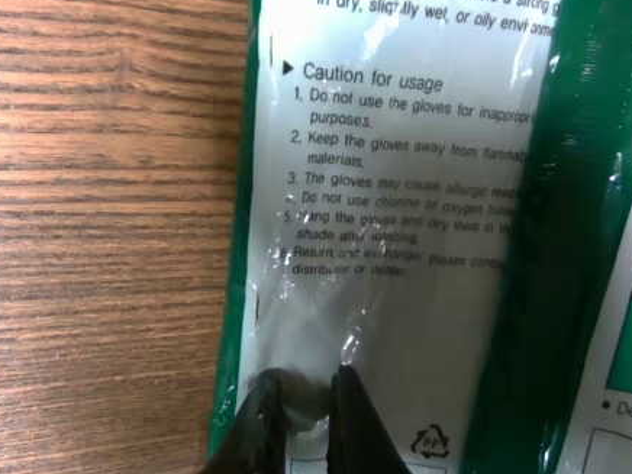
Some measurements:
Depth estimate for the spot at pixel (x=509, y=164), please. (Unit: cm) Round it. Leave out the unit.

9

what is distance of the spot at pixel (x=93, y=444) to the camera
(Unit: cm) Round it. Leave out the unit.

9

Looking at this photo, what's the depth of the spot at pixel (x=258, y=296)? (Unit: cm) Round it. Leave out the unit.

9

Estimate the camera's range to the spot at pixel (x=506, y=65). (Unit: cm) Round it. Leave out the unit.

9

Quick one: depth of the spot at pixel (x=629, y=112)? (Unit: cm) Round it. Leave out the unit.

9

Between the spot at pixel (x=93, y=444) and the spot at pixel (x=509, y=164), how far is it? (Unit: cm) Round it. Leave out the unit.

10

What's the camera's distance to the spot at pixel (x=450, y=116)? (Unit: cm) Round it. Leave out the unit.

9

